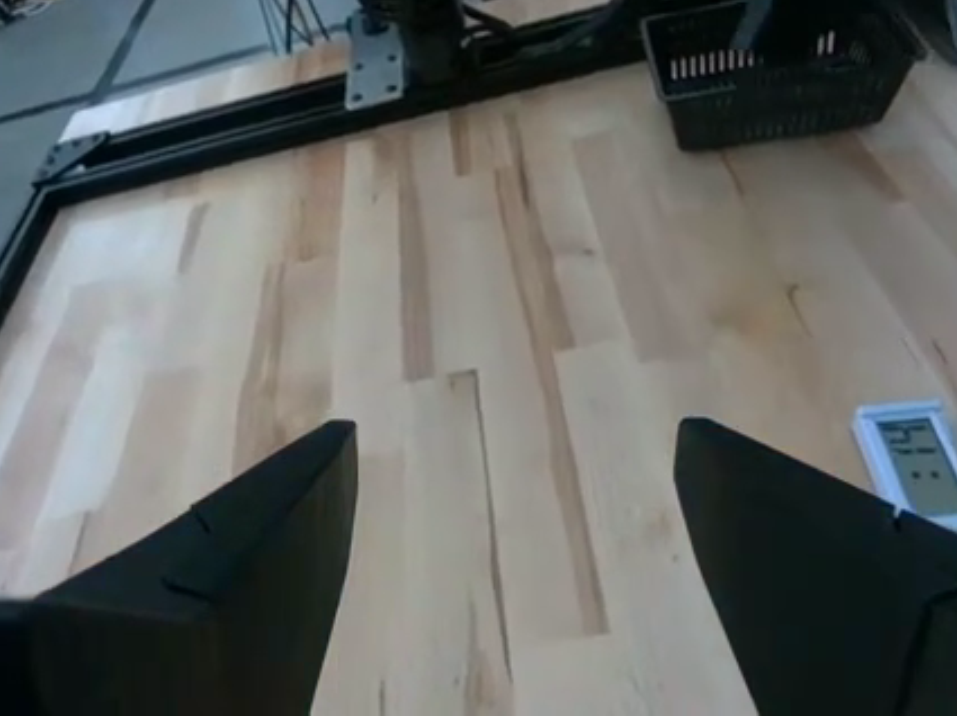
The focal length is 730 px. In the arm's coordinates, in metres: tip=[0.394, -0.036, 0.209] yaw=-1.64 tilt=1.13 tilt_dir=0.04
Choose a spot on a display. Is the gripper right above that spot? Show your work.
Display: at (919, 464)
Spot straight below the gripper: below the picture
Gap right in the picture ≈ 0.140 m
Gap up in the picture ≈ 0.104 m
Picture right, in the arm's axes = (cos(yaw), sin(yaw)) = (cos(-1.64), sin(-1.64)) = (-0.069, -0.998)
Picture up, in the arm's axes = (-sin(yaw), cos(yaw)) = (0.998, -0.069)
Move = gap right × picture right + gap up × picture up = 0.140 × (-0.069, -0.998) + 0.104 × (0.998, -0.069) = (0.094, -0.147) m
New position = tip + move = (0.394, -0.036) + (0.094, -0.147) = (0.488, -0.183) m
Length of the move = √(0.094² + (-0.147)²) = 0.174 m
Lined up (within 0.02 m)? 0.174 ≥ 0.02, so no
